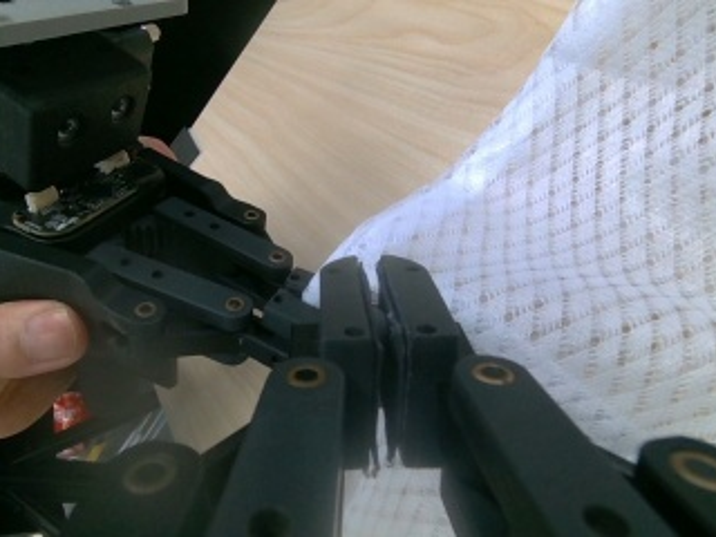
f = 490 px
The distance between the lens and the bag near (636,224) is 0.148m.
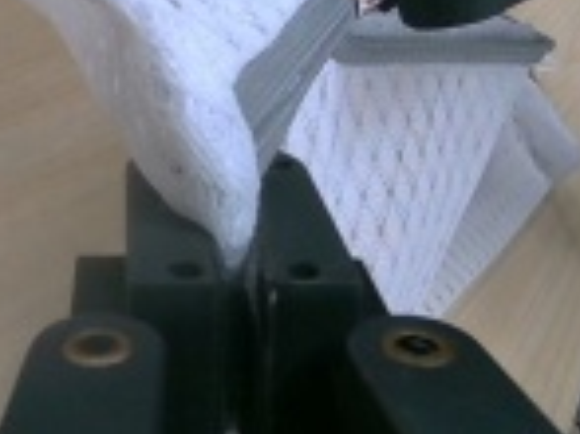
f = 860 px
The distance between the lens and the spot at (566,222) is 0.335m.
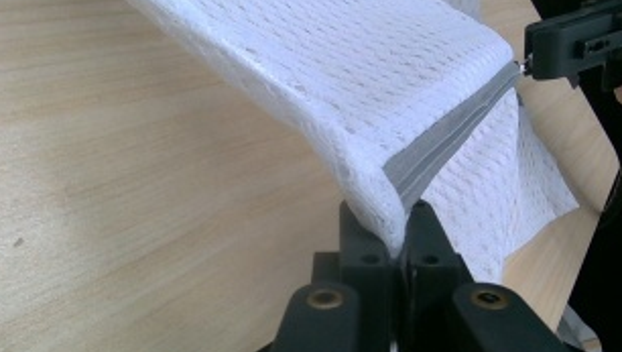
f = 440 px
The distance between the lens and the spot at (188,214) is 0.135m.
